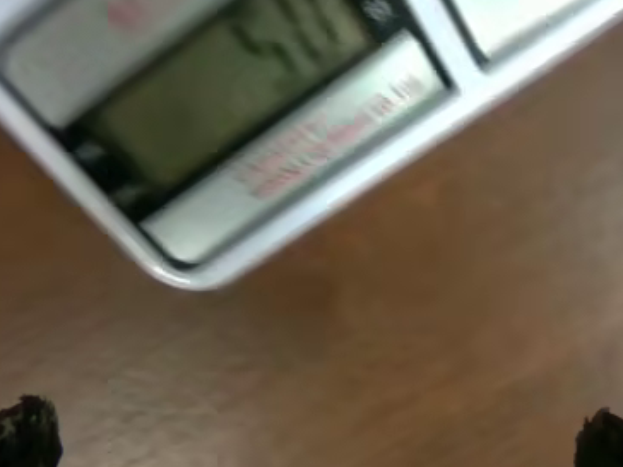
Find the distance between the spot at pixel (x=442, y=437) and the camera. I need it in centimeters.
15.2 cm
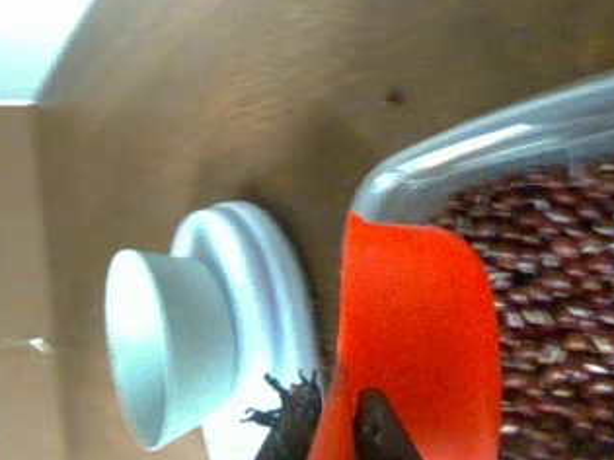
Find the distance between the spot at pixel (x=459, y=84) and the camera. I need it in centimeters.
26.2 cm
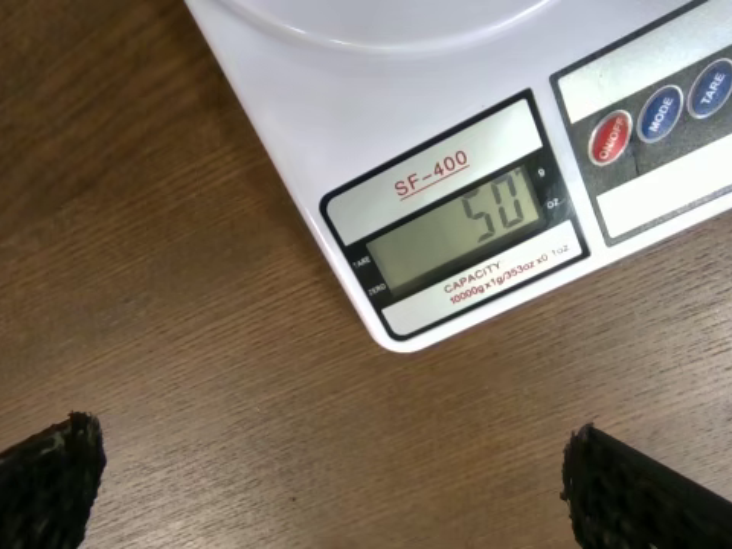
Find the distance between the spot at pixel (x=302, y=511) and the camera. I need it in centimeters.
20.6 cm
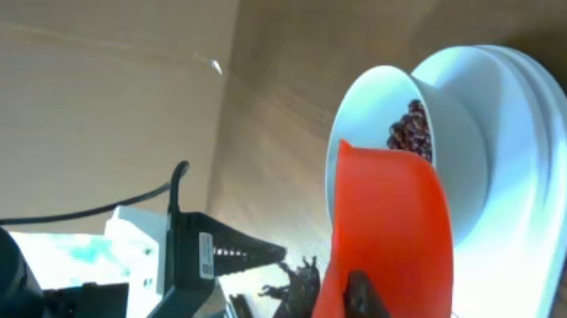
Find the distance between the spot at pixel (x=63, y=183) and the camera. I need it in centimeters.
103.9 cm
